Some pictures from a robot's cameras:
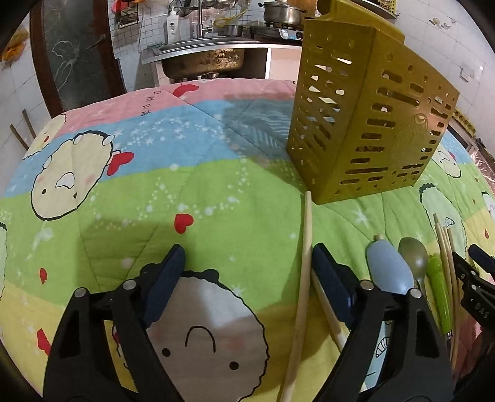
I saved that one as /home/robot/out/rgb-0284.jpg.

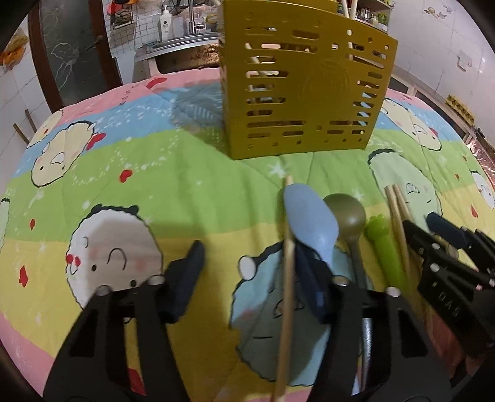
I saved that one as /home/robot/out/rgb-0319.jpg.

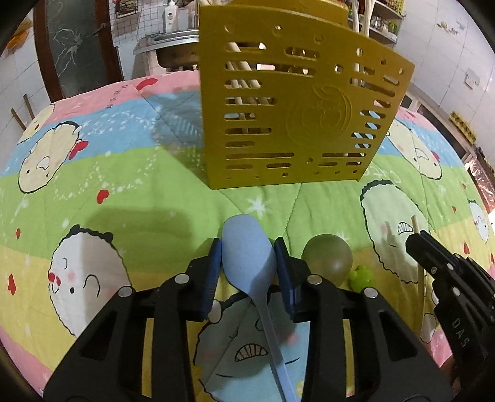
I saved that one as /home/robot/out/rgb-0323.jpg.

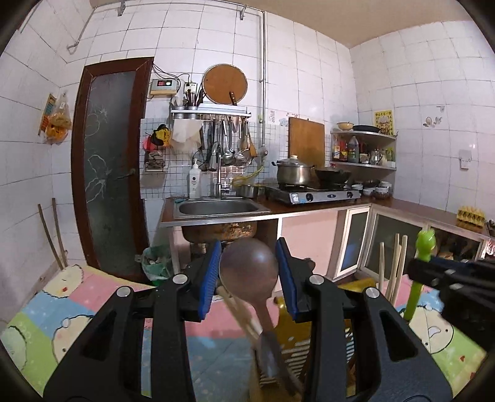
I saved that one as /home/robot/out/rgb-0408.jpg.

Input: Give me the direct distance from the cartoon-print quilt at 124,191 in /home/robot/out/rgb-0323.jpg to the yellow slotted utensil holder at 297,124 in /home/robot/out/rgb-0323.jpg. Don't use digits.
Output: fifteen centimetres
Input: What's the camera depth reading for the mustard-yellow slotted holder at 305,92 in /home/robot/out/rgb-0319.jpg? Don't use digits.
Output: twelve centimetres
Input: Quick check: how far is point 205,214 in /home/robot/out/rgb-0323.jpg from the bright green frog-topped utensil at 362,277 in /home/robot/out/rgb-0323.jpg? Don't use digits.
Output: twelve centimetres
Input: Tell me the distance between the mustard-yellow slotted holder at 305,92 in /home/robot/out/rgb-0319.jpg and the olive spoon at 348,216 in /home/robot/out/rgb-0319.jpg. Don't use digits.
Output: ten centimetres
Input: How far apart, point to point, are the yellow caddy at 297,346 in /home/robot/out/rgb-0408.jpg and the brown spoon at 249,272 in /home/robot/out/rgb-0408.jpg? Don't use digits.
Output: twelve centimetres
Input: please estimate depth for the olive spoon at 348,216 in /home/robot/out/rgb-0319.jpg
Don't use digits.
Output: thirteen centimetres
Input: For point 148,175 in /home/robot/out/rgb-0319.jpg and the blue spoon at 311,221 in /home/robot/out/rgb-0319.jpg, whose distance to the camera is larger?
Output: point 148,175 in /home/robot/out/rgb-0319.jpg
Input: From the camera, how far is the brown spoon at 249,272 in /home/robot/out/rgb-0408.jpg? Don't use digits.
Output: ten centimetres
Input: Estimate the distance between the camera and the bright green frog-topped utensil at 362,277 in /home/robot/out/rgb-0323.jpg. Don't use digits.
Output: eleven centimetres
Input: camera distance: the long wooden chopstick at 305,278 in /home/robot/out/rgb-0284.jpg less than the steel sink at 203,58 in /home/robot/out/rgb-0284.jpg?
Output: yes
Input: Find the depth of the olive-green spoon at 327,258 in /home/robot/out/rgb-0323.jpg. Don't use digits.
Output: twelve centimetres
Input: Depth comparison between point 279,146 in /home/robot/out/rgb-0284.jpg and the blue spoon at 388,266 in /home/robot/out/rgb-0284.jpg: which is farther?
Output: point 279,146 in /home/robot/out/rgb-0284.jpg
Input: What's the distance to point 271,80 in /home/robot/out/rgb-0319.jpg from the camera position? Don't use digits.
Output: eleven centimetres
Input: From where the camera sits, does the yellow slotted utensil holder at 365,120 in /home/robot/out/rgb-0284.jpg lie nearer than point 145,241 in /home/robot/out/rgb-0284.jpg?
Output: yes
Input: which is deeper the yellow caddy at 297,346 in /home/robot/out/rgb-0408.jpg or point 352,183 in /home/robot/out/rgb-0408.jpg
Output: point 352,183 in /home/robot/out/rgb-0408.jpg
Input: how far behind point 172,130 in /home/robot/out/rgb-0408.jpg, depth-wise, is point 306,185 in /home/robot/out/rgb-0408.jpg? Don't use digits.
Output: twenty-seven centimetres
